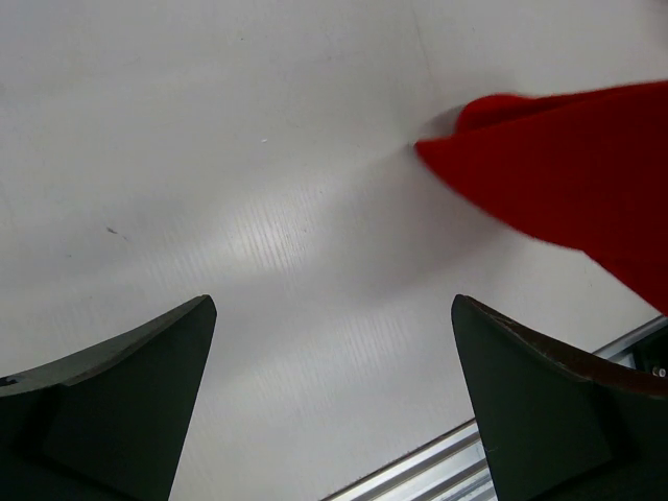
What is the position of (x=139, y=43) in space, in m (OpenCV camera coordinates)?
(-0.147, -0.160, 0.303)

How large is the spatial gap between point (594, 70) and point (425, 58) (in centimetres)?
20.7

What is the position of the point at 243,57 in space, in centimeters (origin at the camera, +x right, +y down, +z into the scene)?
(-7.4, -16.0, 32.6)

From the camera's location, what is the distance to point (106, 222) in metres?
0.30

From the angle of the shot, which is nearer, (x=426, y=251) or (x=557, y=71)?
(x=426, y=251)

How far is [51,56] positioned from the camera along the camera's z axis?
11.26 inches

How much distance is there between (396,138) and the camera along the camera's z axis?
36.7 cm

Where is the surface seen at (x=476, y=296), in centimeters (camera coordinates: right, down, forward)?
(13.5, 3.8, 39.4)

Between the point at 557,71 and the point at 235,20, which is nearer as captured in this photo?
the point at 235,20

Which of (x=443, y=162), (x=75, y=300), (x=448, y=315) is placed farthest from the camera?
(x=448, y=315)

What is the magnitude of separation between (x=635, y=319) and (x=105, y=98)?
56.4 centimetres

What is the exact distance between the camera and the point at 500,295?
0.40 meters

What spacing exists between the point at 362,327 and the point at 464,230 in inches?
5.33

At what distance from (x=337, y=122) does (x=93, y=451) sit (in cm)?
31.7

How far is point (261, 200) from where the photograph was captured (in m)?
0.33

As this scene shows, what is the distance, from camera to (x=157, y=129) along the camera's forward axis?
12.09 inches

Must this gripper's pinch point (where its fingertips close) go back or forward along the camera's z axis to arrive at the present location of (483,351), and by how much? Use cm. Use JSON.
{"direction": "back", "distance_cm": 3.1}

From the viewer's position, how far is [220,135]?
1.053 ft

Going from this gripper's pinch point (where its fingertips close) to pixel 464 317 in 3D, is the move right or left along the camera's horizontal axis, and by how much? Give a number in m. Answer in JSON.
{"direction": "right", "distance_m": 0.045}

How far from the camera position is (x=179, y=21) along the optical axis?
0.31 m

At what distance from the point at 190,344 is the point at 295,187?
0.23m

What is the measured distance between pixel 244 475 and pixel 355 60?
36.1 centimetres

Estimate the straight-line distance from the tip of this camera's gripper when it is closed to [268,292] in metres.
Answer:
0.19

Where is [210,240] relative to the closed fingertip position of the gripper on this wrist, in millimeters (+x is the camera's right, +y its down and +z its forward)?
(-96, -30, 170)

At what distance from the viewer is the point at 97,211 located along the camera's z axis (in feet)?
0.97

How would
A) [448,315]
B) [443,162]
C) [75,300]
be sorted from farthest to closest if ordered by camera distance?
[448,315] > [443,162] > [75,300]
